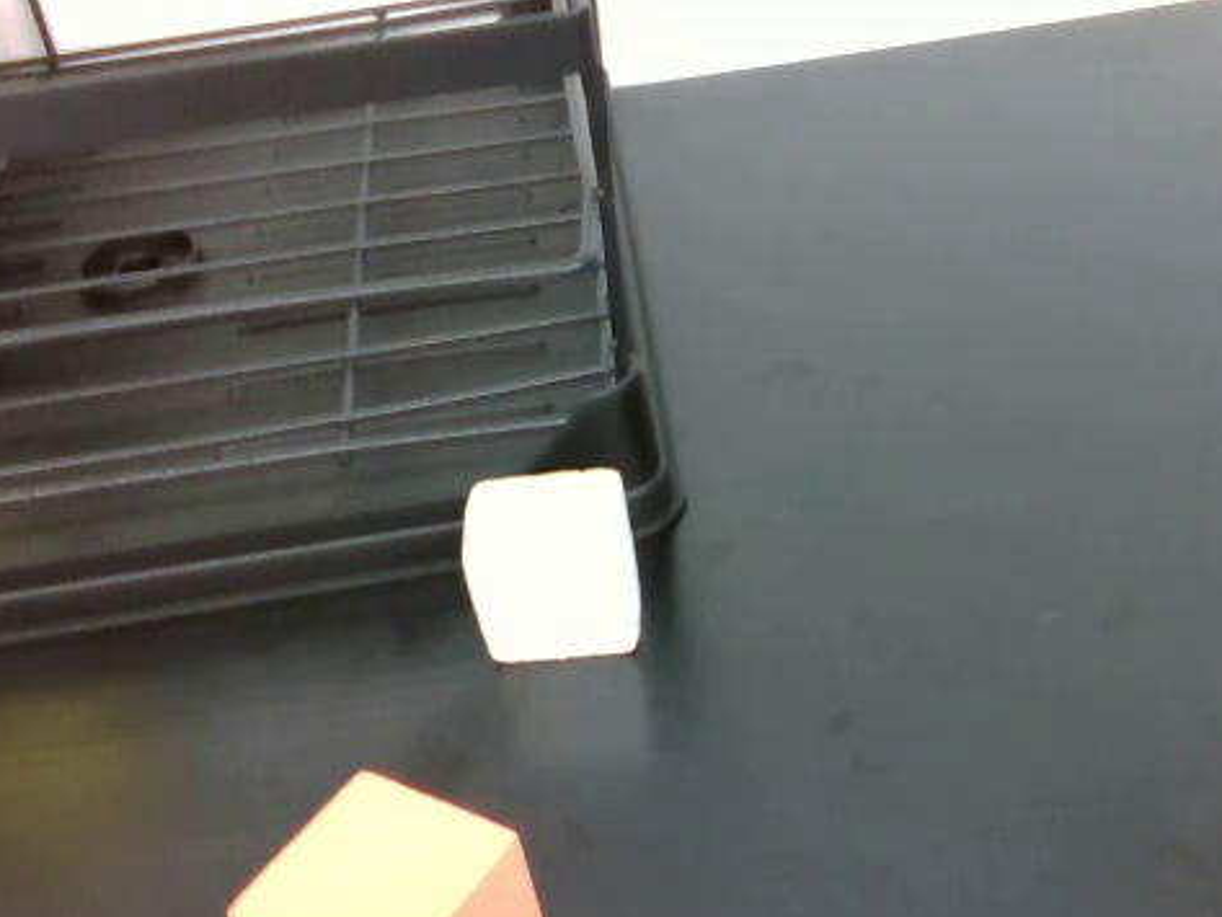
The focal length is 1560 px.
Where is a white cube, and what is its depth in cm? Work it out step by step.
Pixel: (551, 579)
Opposite edges: (542, 476), (559, 659)
Span in pixels = sqrt((559 - 542)^2 + (659 - 476)^2) = 184 px
Physical span ≈ 4.3 cm
Distance = focal length * physical span / span in pixels = 1560 * 4.3 / 184 = 36.5 cm
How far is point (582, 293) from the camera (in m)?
0.477
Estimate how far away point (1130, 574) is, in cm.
37.8
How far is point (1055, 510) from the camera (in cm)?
39.7
